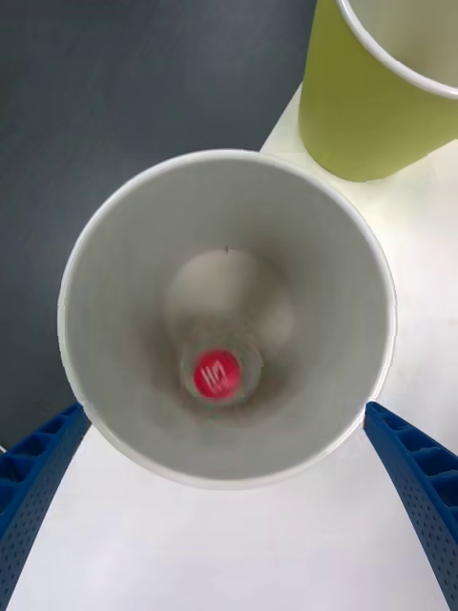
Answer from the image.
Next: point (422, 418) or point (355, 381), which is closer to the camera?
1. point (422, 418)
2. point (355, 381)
2
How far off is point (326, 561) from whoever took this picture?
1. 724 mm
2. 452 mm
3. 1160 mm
2
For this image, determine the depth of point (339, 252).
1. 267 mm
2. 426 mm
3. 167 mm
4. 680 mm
1
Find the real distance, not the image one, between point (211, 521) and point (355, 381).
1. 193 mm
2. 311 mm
2
